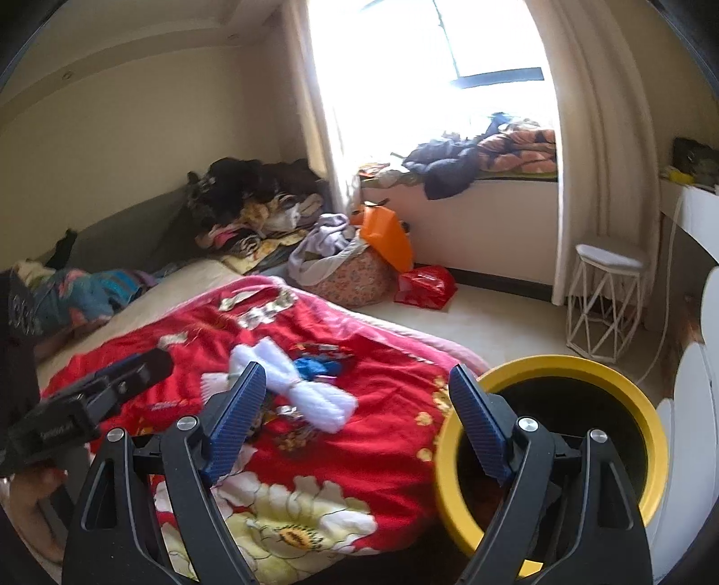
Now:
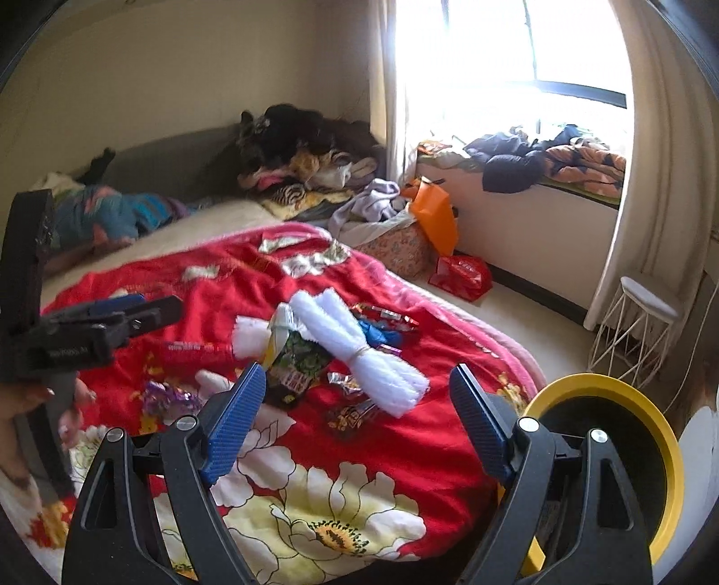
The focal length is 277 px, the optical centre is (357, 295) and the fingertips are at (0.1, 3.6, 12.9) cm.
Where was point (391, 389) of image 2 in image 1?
[319, 410]
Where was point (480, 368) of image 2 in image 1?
[413, 377]
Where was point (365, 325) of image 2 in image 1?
[305, 360]
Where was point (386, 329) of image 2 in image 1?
[326, 360]
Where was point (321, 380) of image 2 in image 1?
[275, 414]
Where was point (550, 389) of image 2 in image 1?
[487, 378]
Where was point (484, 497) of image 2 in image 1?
[434, 492]
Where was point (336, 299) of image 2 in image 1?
[271, 345]
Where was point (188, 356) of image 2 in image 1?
[168, 413]
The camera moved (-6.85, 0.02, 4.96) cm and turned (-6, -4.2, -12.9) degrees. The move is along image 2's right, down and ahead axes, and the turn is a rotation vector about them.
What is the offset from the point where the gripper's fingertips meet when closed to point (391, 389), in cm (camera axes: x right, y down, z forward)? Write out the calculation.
In image 1: (319, 410)
Lens distortion: too large to triangulate
Estimated depth ≈ 22.2 cm
Right of the camera ≈ 2.8 cm
Down from the camera ≈ 7.8 cm
Offset = (right, down, depth) - fingertips = (2.8, 7.8, 22.2) - (0.1, 3.6, 12.9) = (2.7, 4.2, 9.3) cm
Between the fingers? no
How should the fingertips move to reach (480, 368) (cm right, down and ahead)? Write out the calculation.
In image 1: (413, 377)
Lens distortion: too large to triangulate
Estimated depth ≈ 29.5 cm
Right of the camera ≈ 14.4 cm
Down from the camera ≈ 8.5 cm
Offset = (right, down, depth) - fingertips = (14.4, 8.5, 29.5) - (0.1, 3.6, 12.9) = (14.3, 4.9, 16.6) cm
Between the fingers? no
